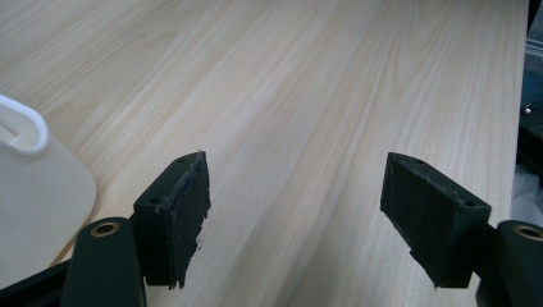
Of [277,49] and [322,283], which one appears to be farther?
[277,49]

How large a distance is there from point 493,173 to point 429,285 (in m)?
0.074

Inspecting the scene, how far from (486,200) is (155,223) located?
158mm

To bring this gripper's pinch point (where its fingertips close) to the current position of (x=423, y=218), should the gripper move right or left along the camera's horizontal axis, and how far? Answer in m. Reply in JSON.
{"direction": "right", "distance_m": 0.034}

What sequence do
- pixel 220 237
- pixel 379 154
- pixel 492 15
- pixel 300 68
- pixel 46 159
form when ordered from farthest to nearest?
1. pixel 492 15
2. pixel 300 68
3. pixel 379 154
4. pixel 220 237
5. pixel 46 159

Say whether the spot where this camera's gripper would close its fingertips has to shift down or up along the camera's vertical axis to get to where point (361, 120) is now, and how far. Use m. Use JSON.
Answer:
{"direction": "up", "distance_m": 0.027}

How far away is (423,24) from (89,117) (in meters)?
0.246

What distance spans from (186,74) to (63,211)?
11.0 cm

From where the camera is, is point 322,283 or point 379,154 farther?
point 379,154

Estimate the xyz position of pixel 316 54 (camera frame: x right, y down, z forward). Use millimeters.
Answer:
(32, -71, 197)

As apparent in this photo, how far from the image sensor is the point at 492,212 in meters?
0.139

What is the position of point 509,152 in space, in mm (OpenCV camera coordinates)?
(134, -1, 155)

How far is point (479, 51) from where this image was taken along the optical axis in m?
0.195

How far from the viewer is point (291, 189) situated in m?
0.147

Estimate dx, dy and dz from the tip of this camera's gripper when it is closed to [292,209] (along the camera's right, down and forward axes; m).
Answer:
(0.001, 0.021, 0.029)

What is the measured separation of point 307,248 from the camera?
0.133m

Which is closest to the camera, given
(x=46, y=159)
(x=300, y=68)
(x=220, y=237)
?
(x=46, y=159)

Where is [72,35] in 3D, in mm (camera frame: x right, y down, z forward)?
(-155, -92, 214)

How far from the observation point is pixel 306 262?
0.130 m

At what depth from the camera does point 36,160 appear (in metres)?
0.104

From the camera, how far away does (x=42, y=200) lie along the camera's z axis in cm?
11.0

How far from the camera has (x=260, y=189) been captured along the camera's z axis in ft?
0.485

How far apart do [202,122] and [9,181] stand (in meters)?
0.094

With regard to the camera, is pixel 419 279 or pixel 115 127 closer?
pixel 419 279

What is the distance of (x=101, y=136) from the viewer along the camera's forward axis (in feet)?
0.549

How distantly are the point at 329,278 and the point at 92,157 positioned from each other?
0.145 metres

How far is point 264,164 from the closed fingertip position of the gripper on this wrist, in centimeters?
4.4
